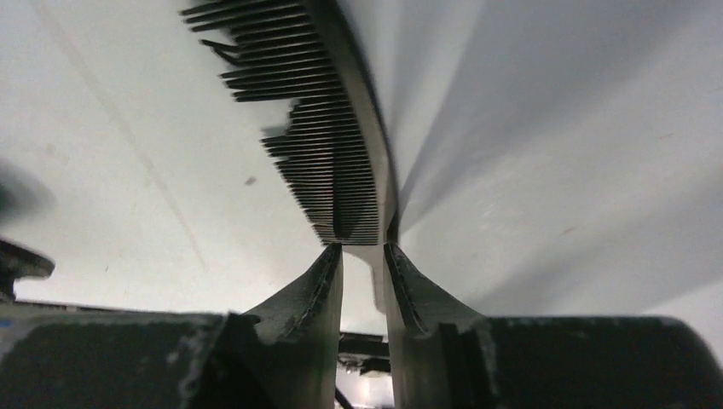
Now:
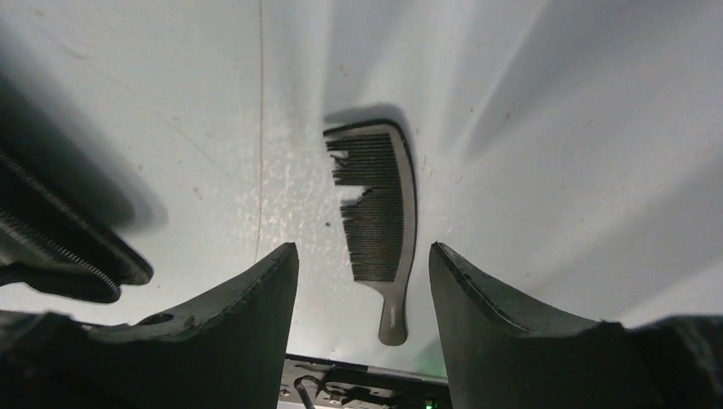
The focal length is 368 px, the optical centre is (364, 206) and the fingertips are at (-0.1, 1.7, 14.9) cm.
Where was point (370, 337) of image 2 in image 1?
[371, 308]
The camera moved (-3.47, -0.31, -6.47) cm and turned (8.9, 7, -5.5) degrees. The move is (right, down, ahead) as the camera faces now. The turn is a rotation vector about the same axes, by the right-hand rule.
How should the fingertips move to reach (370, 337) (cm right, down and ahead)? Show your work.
Match in image 1: (371, 308)
Lens distortion: small
With the camera's turn undone = (371, 308) rotated by (-8.9, -7, 5.5) degrees = (312, 372)
Shift in x = 312 - 370 = -58 px
Pixels from centre = 312 - 364 = -52 px
Depth = (focal length * move right - pixels from centre * move ahead) / shift = (368 * (-3.47) - (-52) * (-6.47)) / (-58) = (-1276.96 - 336.44) / (-58) = -1613.4 / (-58) = 27.8 cm
Right of the camera = (x - centre x) * depth / focal length = (370 - 364) * 27.8 / 368 = 0.5 cm
Down from the camera = (y - centre y) * depth / focal length = (337 - 206) * 27.8 / 368 = 9.9 cm
From the fingertips = (right, down, depth) - fingertips = (0.5, 9.9, 27.8) - (-0.1, 1.7, 14.9) = (0.6, 8.2, 12.9) cm
Between the fingers? no
